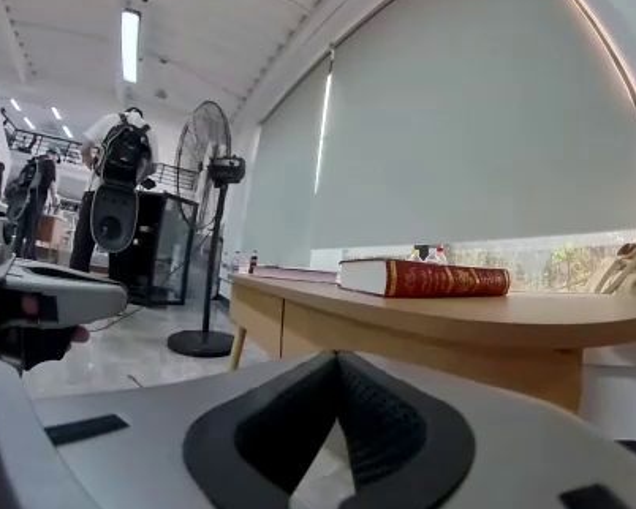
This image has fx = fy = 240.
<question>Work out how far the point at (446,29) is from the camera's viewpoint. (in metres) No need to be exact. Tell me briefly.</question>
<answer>0.9 metres from the camera.</answer>
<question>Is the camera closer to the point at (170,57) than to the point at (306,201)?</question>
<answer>nope</answer>
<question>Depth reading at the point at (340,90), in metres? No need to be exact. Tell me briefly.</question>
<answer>Depth: 1.6 metres.</answer>
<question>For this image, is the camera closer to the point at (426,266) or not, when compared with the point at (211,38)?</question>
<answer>yep</answer>
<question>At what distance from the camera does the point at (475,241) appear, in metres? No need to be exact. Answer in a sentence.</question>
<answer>The point at (475,241) sits about 0.8 metres away.</answer>
